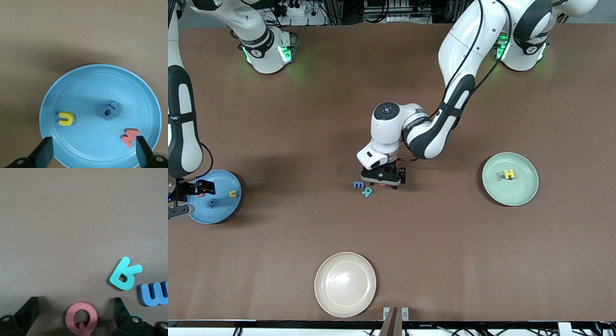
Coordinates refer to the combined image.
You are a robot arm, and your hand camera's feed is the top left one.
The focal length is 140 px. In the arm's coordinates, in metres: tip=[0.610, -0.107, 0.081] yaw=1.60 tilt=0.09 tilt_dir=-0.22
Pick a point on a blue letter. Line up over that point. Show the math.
Blue letter: pixel (110, 110)
Where the gripper would land: (98, 112)
Gap right in the picture ≈ 0.019 m
Gap up in the picture ≈ 0.005 m
Picture right, in the arm's axes = (cos(yaw), sin(yaw)) = (cos(1.60), sin(1.60)) = (-0.029, 1.000)
Picture up, in the arm's axes = (-sin(yaw), cos(yaw)) = (-1.000, -0.029)
Move = gap right × picture right + gap up × picture up = 0.019 × (-0.029, 1.000) + 0.005 × (-1.000, -0.029) = (-0.006, 0.019) m
Goal = tip + move = (0.610, -0.107) + (-0.006, 0.019) = (0.604, -0.088) m
Length of the move = √((-0.006)² + 0.019²) = 0.01992 m
Lined up before the move (within 0.02 m)? 0.01992 < 0.02, so yes
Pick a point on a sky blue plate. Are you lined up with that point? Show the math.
Sky blue plate: pixel (96, 82)
Where the gripper would land: (98, 112)
Gap right in the picture ≈ -0.003 m
Gap up in the picture ≈ 0.051 m
Picture right, in the arm's axes = (cos(yaw), sin(yaw)) = (cos(1.60), sin(1.60)) = (-0.029, 1.000)
Picture up, in the arm's axes = (-sin(yaw), cos(yaw)) = (-1.000, -0.029)
Move = gap right × picture right + gap up × picture up = -0.003 × (-0.029, 1.000) + 0.051 × (-1.000, -0.029) = (-0.051, -0.004) m
Goal = tip + move = (0.610, -0.107) + (-0.051, -0.004) = (0.559, -0.111) m
Length of the move = √((-0.051)² + (-0.004)²) = 0.051 m
Lined up (within 0.02 m)? 0.051 ≥ 0.02, so no
